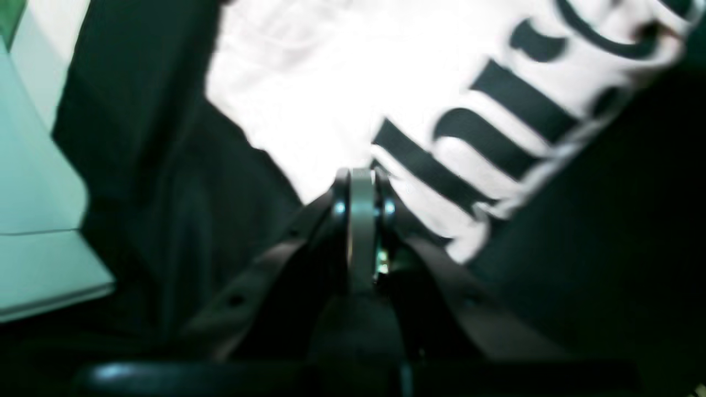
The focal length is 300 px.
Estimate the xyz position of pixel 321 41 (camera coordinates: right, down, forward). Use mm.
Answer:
(-25, -110, 205)

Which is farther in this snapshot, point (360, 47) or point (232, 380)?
point (360, 47)

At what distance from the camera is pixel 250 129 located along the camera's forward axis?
0.245 meters

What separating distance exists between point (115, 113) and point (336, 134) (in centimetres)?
28.1

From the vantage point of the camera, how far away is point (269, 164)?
0.239 m

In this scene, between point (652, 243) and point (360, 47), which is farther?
point (360, 47)

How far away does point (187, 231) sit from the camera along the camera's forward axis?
0.962 ft

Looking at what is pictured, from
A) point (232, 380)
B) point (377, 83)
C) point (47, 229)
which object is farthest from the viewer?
point (47, 229)

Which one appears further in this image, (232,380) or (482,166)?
(482,166)

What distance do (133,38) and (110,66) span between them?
0.173ft

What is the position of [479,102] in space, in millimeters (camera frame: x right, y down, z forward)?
(68, -56, 167)

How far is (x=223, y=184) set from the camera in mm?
265

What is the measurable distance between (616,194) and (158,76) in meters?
0.368

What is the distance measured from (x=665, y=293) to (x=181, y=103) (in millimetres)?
365

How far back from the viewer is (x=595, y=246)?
15.0 centimetres

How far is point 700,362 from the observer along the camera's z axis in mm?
136

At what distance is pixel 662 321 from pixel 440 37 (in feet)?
0.605

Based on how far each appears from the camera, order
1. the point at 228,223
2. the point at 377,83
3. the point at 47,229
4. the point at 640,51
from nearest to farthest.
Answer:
the point at 640,51, the point at 377,83, the point at 228,223, the point at 47,229

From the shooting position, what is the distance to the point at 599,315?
0.153m

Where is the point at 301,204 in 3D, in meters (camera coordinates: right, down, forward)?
(-0.043, 0.002, 0.230)

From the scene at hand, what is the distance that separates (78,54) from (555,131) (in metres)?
0.492

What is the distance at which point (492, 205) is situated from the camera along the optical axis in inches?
6.69

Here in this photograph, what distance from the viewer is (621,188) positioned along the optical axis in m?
0.143
